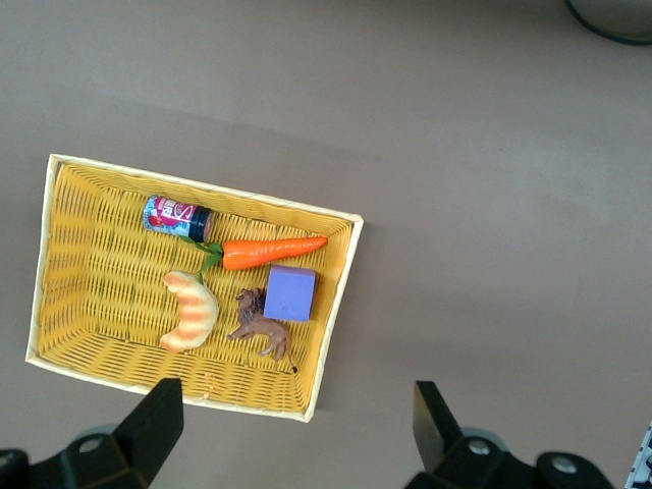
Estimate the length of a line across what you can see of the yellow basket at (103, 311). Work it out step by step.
True span ≈ 38.1 cm
Edge pixels: (39, 260), (333, 321)
Apparent span = √((333 − 39)² + (321 − 260)²) = 300 px
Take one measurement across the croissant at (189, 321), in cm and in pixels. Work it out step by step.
True span ≈ 10.1 cm
Edge pixels: (188, 348), (191, 275)
Apparent span = √((191 − 188)² + (348 − 275)²) = 73 px
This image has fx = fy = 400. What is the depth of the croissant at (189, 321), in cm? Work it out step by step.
Distance from the camera = focal length × true span ÷ apparent span = 400 × 10.1 ÷ 73 = 55.3 cm
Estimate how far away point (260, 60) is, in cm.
52.8
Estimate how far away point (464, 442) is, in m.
0.11
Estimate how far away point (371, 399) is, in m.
0.59
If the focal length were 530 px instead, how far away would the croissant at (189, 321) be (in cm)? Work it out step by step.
Distance from the camera = focal length × true span ÷ apparent span = 530 × 10.1 ÷ 73 = 73.3 cm
